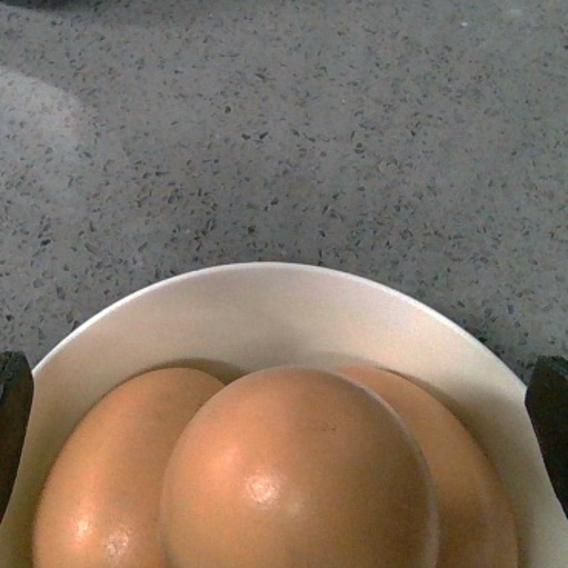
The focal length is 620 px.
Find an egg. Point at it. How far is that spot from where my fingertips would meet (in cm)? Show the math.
Where the fingertips would meet: pixel (266, 373), depth ≈ 10.0 cm
Egg: pixel (297, 485), depth ≈ 7.6 cm
Forward = object depth − fingertip depth = 7.6 − 10.0 = -2.4 cm
Right of the fingertips ≈ 0.2 cm
Down from the fingertips ≈ 0.9 cm
Straight-line distance = √(forward² + right² + down²) = √((-2.4)² + 0.2² + 0.9²) = 2.6 cm
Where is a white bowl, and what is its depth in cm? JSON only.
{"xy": [228, 320], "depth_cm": 13.9}
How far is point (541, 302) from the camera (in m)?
0.186
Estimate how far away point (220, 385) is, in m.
0.135
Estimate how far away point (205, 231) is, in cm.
20.1
